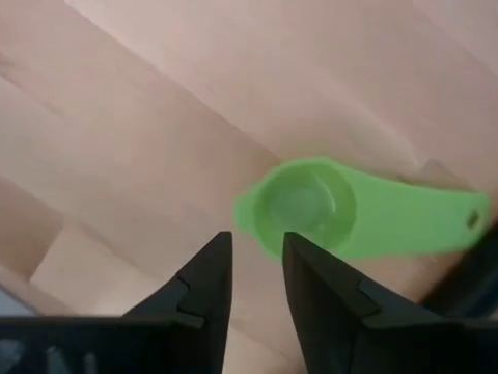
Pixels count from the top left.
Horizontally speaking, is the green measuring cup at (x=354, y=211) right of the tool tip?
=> Yes
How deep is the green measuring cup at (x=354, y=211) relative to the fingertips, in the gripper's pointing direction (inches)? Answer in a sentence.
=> To be level with the green measuring cup at (x=354, y=211), the gripper must still advance 2.1 inches.
